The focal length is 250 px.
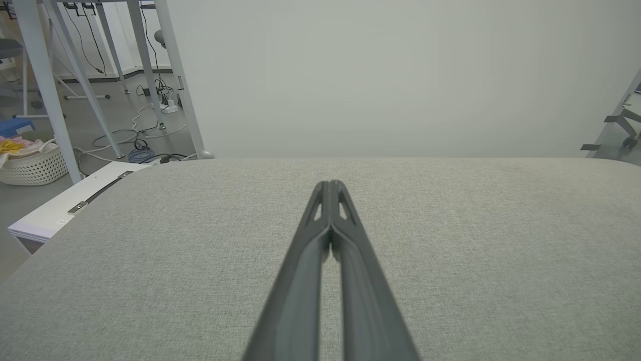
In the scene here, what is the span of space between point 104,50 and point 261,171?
2932mm

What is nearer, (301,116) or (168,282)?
(168,282)

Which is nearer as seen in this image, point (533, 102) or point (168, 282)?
point (168, 282)

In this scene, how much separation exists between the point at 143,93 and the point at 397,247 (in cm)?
254.7

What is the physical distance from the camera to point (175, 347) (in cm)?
19.3

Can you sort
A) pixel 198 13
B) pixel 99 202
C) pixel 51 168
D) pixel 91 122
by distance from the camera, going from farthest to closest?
1. pixel 91 122
2. pixel 51 168
3. pixel 198 13
4. pixel 99 202

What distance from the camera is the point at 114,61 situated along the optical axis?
7.108 ft

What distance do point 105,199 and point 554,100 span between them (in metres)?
1.02

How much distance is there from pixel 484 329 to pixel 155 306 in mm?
293

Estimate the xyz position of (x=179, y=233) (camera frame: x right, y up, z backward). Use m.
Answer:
(-0.170, -0.075, -0.292)

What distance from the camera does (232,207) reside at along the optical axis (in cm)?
32.9

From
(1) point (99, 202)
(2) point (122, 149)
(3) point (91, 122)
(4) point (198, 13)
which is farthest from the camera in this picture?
(3) point (91, 122)

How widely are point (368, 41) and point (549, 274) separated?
52.5 centimetres

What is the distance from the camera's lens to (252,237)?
284mm

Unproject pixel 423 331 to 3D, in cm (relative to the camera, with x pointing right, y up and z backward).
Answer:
(8.7, -13.4, -20.1)

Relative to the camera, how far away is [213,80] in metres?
0.61

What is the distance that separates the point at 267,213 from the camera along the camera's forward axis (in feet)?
1.04

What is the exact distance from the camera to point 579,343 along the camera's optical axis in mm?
189

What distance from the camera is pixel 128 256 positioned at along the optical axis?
0.879ft

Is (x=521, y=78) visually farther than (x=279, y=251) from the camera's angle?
Yes

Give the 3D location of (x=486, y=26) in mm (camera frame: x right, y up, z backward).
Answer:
(372, 326, -531)

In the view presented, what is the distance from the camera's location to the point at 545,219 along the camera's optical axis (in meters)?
0.31

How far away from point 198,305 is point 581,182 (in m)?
0.58
